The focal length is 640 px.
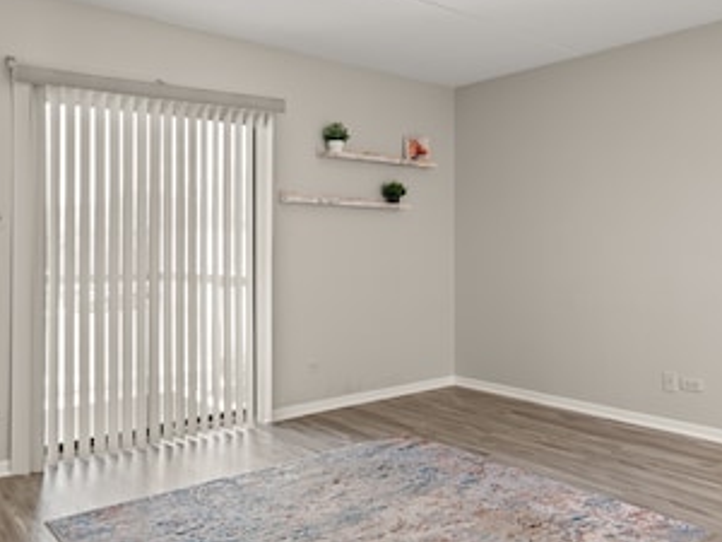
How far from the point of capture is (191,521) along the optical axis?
2942 mm

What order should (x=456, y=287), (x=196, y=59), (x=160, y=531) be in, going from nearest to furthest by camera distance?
1. (x=160, y=531)
2. (x=196, y=59)
3. (x=456, y=287)

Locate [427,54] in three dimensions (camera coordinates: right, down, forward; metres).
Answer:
(0.47, -1.72, 5.13)

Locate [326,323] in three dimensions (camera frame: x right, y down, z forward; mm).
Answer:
(-325, 419, 5169)

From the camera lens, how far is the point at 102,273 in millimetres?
3743

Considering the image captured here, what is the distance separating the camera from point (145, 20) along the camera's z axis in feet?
13.0

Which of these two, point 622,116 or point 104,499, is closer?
point 104,499

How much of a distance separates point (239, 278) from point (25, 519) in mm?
2166

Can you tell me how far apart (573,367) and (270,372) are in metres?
2.45

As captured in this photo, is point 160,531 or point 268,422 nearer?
point 160,531

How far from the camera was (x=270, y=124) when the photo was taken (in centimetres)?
470

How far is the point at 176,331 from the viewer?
4156 mm

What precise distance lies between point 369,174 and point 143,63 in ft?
7.23

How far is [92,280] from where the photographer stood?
3702 millimetres

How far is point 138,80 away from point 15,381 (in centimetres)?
197

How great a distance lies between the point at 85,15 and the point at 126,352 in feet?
6.91

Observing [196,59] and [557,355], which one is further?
[557,355]

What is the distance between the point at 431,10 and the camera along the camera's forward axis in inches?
164

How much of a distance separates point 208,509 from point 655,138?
4033mm

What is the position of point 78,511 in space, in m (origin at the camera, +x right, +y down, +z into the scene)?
(-1.39, 1.17, 2.98)

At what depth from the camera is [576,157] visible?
5.41 m

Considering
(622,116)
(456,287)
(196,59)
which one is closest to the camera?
(196,59)

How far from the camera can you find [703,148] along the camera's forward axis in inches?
188
